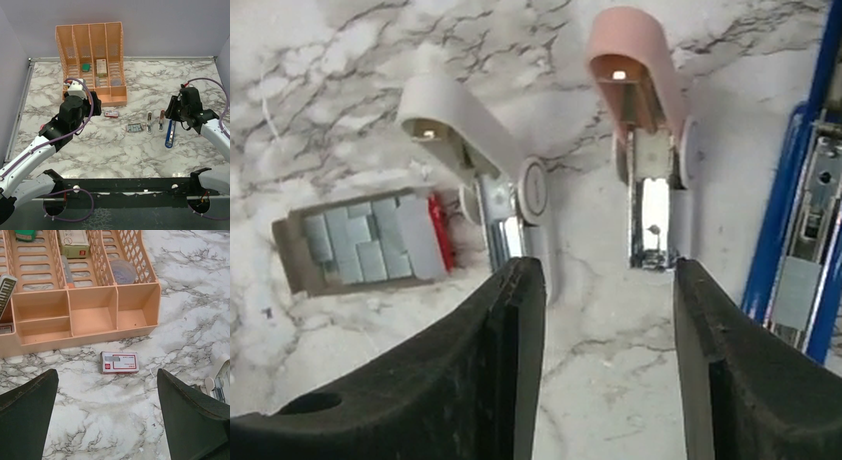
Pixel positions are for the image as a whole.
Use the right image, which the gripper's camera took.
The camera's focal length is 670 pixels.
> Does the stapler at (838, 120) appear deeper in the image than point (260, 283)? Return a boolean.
false
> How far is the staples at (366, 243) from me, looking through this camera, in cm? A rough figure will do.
31 cm
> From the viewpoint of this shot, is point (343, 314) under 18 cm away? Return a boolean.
false
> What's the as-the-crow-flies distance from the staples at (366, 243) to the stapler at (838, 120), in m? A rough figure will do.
0.21 m
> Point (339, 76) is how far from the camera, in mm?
306 mm
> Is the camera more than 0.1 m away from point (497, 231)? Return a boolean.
true
